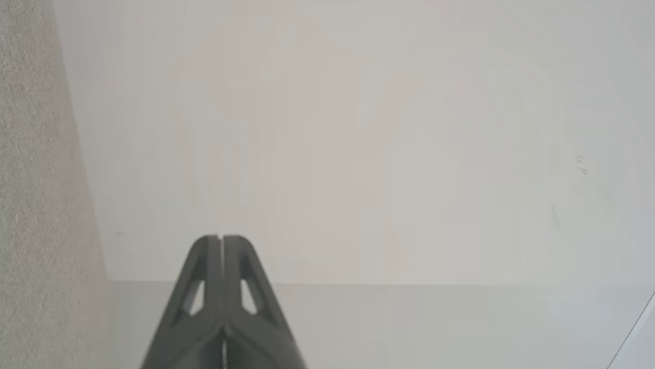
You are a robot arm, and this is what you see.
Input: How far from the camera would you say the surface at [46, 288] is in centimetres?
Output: 28.5 cm
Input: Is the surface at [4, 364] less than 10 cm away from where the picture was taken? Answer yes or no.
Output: No
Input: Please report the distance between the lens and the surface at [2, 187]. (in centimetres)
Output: 23.1 cm
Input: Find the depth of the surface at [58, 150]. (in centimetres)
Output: 31.6 cm
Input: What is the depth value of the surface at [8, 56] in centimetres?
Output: 24.4 cm
